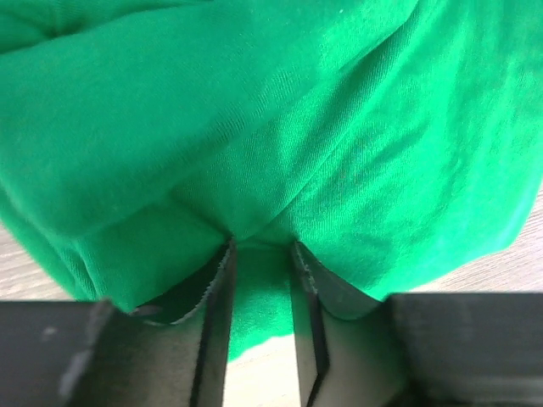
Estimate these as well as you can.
In the direction the gripper is pointing, how far off is the green cloth at (366, 131)? I need it in cm. A rough figure will do.
4 centimetres.
How far must I translate sideways so my jaws align with the green cloth at (366, 131)? I need it in cm. A rough figure will do.
4 centimetres right.
